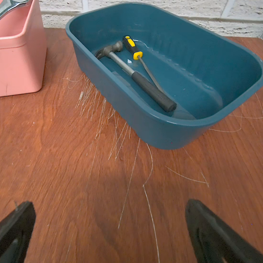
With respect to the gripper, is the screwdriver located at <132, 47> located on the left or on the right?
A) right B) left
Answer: A
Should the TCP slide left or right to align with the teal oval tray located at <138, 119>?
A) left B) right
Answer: B
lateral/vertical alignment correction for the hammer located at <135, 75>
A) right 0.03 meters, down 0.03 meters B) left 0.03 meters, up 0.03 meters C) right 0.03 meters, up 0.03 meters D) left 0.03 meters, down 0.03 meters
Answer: C
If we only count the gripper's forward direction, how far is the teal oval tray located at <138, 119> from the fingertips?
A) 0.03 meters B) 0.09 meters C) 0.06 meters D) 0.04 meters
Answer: B
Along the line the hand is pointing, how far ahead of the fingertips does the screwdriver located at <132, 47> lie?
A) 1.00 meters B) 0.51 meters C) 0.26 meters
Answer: C
